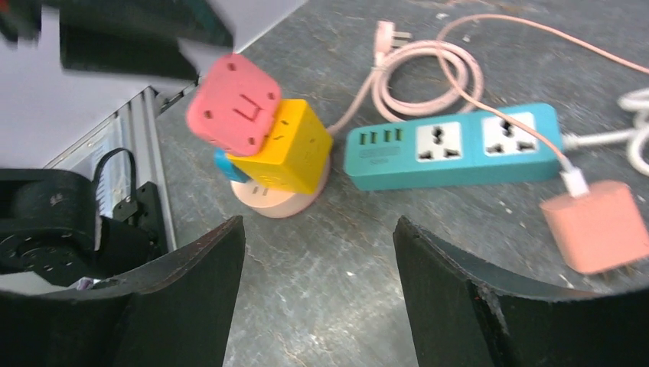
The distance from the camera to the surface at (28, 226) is 253 mm.
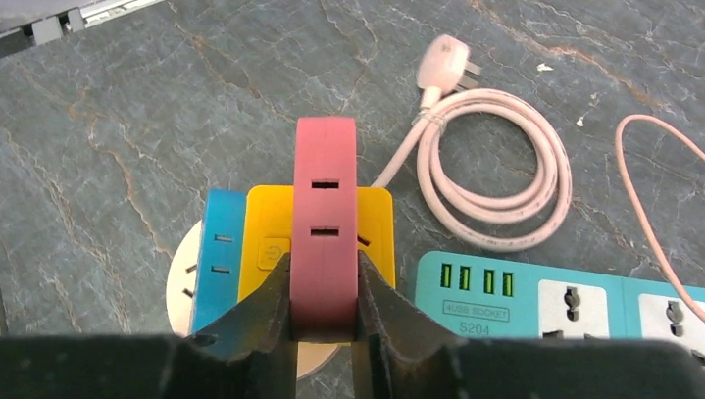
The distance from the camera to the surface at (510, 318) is 212 mm.
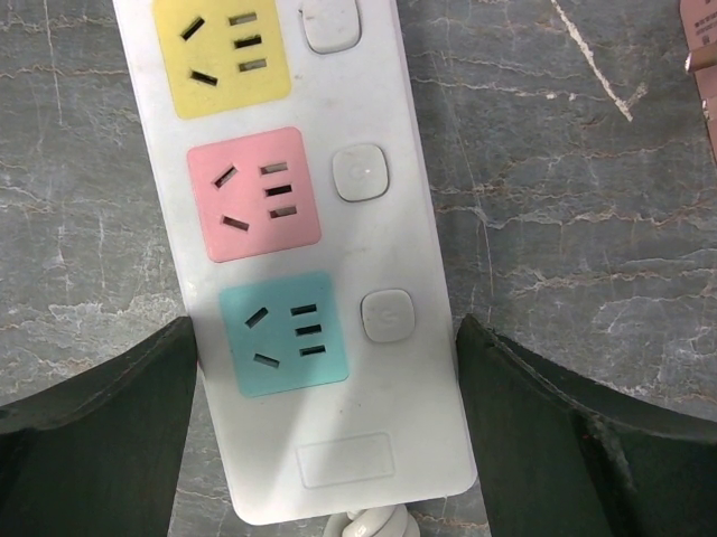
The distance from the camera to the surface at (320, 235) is 137 mm.
